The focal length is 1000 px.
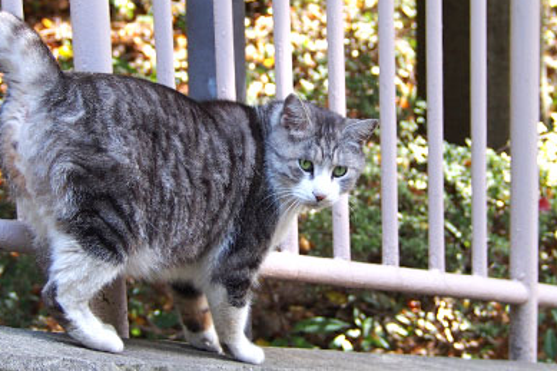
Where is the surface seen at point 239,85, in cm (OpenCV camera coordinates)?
(-12, -31, 304)

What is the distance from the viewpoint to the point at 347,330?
16.4ft

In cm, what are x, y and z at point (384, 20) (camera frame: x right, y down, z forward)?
(33, -51, 313)

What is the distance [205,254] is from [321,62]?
9.13 ft

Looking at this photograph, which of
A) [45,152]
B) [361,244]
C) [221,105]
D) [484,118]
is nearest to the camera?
[45,152]

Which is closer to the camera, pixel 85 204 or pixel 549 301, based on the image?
pixel 85 204

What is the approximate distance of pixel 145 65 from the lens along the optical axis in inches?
226

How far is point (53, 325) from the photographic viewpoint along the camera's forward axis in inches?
174

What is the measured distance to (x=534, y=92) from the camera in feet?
11.5

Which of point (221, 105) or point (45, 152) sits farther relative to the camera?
point (221, 105)

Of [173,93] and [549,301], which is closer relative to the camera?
[173,93]

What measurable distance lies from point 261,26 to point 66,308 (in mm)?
4124

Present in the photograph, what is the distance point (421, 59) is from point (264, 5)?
1324 mm

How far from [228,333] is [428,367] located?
624mm

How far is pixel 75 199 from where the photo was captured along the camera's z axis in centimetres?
240

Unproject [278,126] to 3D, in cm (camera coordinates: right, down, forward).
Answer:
(0, -17, 293)

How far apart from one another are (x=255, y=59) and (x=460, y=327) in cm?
199

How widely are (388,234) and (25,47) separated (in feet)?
4.58

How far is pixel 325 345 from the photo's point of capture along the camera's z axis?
4.91 meters

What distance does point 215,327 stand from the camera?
2.97 m

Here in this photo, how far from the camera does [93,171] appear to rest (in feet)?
7.87

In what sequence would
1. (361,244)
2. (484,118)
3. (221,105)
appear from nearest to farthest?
1. (221,105)
2. (484,118)
3. (361,244)

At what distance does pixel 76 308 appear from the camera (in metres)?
2.48
